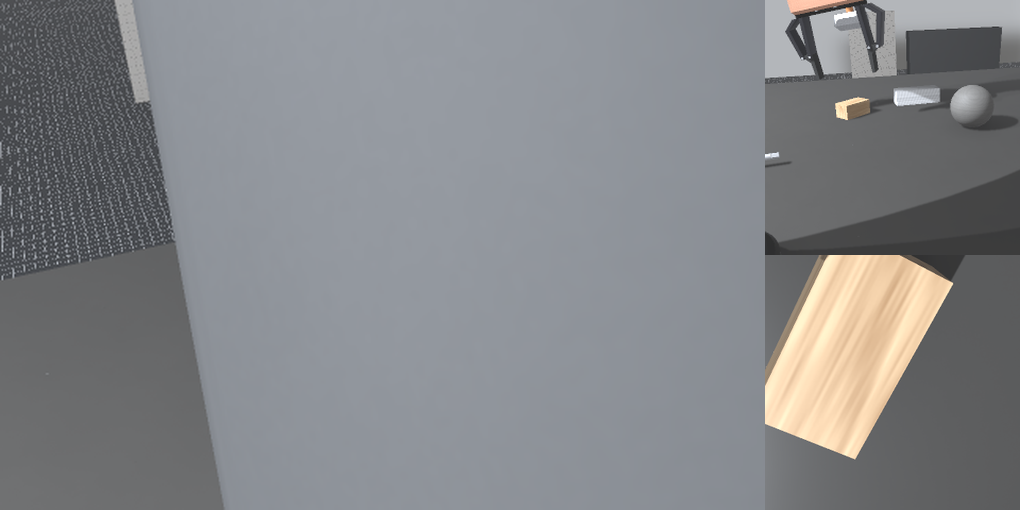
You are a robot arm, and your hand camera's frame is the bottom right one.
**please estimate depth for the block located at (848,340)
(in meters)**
That's 0.138 m.

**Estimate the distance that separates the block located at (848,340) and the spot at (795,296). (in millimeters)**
I'd say 31 mm.

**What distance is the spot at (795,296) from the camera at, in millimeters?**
About 158 mm from the camera.

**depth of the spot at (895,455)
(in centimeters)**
The spot at (895,455) sits about 18.4 cm away.

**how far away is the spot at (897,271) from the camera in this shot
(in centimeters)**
Around 13.3 cm.

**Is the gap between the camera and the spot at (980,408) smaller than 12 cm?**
no

